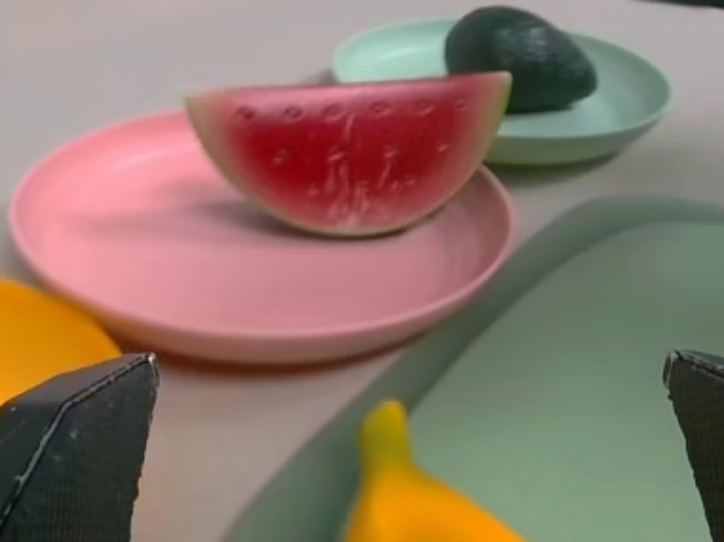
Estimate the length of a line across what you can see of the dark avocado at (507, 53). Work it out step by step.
Actual size ≈ 7.8 cm
Edge pixels: (458, 19), (578, 101)
Apparent size = sqrt((578 - 458)^2 + (101 - 19)^2) = 145 px
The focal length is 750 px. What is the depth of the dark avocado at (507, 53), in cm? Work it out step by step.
Depth = focal length * actual size / apparent size = 750 * 7.8 / 145 = 40.3 cm
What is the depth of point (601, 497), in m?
0.20
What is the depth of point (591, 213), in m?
0.33
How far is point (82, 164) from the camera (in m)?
0.32
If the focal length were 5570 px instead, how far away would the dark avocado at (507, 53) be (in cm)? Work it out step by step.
Depth = focal length * actual size / apparent size = 5570 * 7.8 / 145 = 299.6 cm
